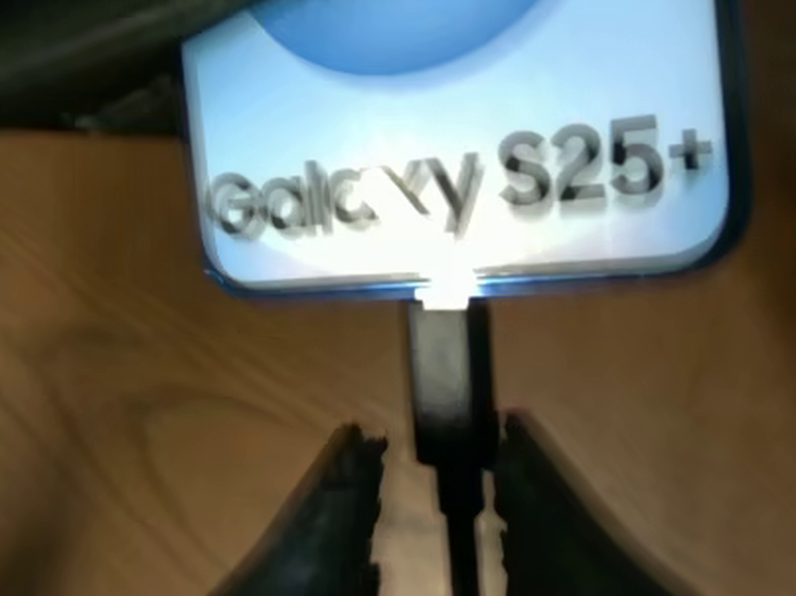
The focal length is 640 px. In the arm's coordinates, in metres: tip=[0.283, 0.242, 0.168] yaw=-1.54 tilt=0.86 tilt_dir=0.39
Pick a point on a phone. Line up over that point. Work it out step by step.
Phone: at (465, 107)
Going straight down, the gripper lands at: (589, 483)
Gap right in the image ≈ 0.019 m, ignoring height (the point only appears left of the landing spot because of the viewpoint)
Gap up in the image ≈ 0.040 m
Image right, in the arm's axes = (cos(yaw), sin(yaw)) = (cos(-1.54), sin(-1.54)) = (0.031, -1.000)
Image up, in the arm's axes = (-sin(yaw), cos(yaw)) = (1.000, 0.031)
Move = gap right × image right + gap up × image up = 0.019 × (0.031, -1.000) + 0.040 × (1.000, 0.031) = (0.041, -0.018) m
Target = tip + move = (0.283, 0.242) + (0.041, -0.018) = (0.324, 0.224) m
Distance to move = √(0.041² + (-0.018)²) = 0.045 m
Lined up before moving (within 0.02 m)? 0.045 ≥ 0.02, so no
